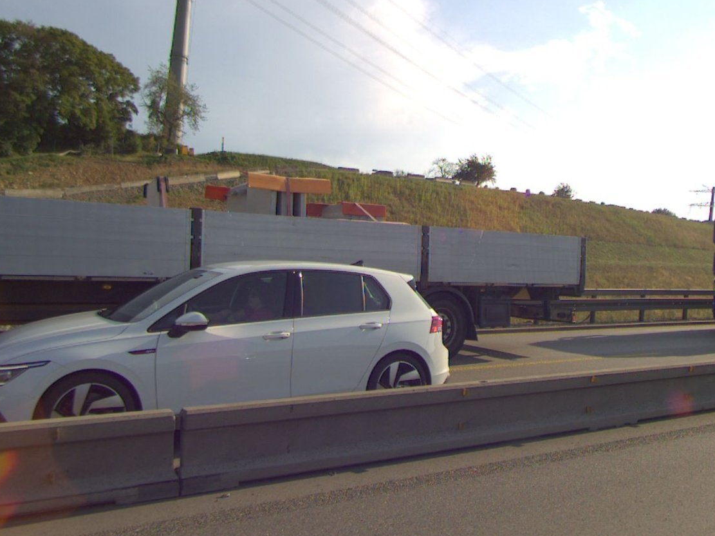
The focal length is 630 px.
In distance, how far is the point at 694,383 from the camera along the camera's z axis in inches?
264

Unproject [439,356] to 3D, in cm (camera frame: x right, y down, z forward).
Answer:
(81, 84, 622)

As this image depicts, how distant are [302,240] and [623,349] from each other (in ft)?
20.1

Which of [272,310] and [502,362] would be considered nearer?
[272,310]

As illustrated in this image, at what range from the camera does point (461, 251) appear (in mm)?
9778

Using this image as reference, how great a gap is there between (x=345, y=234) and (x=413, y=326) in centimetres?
305

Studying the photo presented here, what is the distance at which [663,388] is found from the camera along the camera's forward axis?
21.1 ft

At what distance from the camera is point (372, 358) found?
5.73m

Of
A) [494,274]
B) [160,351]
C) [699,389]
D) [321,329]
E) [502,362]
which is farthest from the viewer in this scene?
[494,274]

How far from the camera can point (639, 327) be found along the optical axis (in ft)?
48.2

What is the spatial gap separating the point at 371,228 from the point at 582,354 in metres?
4.17

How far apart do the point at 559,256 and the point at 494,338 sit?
2.26m

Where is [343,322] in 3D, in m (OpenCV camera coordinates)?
(-0.11, 0.46, 5.61)

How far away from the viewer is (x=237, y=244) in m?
8.04

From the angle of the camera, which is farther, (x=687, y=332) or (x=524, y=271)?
(x=687, y=332)

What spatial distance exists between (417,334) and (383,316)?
37 cm

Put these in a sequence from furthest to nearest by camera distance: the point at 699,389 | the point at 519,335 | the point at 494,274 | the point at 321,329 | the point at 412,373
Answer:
the point at 519,335
the point at 494,274
the point at 699,389
the point at 412,373
the point at 321,329

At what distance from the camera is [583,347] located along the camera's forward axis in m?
11.1

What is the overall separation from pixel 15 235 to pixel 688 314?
56.2 ft

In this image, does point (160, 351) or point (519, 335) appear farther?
point (519, 335)

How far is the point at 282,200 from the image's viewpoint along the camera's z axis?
8592 mm

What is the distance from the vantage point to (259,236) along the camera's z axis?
8.18m

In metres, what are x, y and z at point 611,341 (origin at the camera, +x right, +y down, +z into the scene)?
(4.92, 1.37, 12.08)
